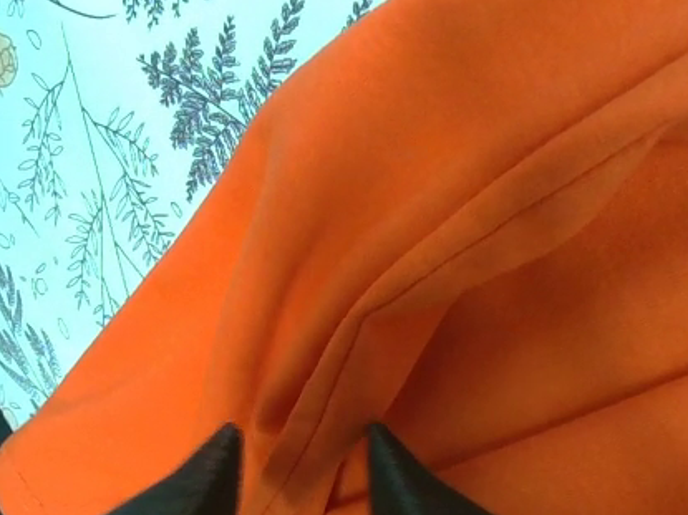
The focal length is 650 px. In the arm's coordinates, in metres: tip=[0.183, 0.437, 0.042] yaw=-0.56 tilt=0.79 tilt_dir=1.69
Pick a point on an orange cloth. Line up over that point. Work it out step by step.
Orange cloth: at (524, 229)
Spot straight below the gripper: (302, 435)
Gap right in the image ≈ 0.045 m
Gap up in the image ≈ 0.049 m
Image right, in the arm's axes = (cos(yaw), sin(yaw)) = (cos(-0.56), sin(-0.56)) = (0.847, -0.531)
Image up, in the arm's axes = (-sin(yaw), cos(yaw)) = (0.531, 0.847)
Move = gap right · image right + gap up · image up = 0.045 · (0.847, -0.531) + 0.049 · (0.531, 0.847) = (0.064, 0.018) m
Goal = tip + move = (0.183, 0.437) + (0.064, 0.018) = (0.247, 0.455) m
Length of the move = √(0.064² + 0.018²) = 0.066 m
Lined up before the move (within 0.02 m)? 0.066 ≥ 0.02, so no
